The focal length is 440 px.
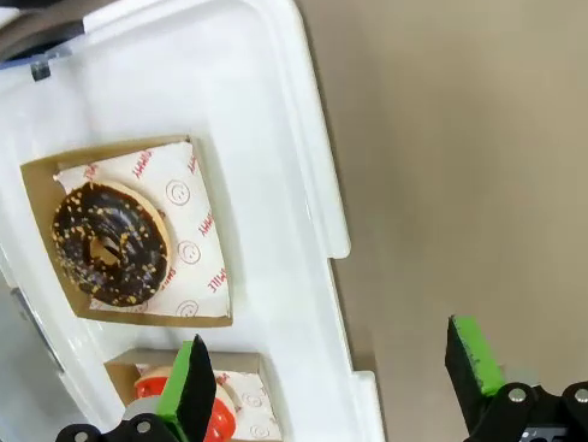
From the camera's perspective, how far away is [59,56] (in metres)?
0.230

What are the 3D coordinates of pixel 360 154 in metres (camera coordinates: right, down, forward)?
(0.040, -0.040, 0.260)

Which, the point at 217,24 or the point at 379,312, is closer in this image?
the point at 217,24

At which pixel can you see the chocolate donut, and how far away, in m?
(110,245), 0.279 m

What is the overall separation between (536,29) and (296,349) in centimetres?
27.6

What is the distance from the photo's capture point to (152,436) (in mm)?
90

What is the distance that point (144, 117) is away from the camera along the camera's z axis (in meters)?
0.266

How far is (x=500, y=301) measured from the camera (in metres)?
0.285

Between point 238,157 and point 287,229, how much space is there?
0.056 meters

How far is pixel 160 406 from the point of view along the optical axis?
0.105 metres

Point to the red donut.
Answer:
[219,423]

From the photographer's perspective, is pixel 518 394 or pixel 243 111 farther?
pixel 243 111

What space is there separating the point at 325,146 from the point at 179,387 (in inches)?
6.28

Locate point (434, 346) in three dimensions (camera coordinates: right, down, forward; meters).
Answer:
(0.106, 0.094, 0.308)

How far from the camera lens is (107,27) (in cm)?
22.9

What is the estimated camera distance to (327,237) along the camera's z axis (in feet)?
0.847

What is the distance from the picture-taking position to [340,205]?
0.250 m

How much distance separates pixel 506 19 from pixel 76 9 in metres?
0.275

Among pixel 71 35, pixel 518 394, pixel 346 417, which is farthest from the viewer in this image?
pixel 346 417
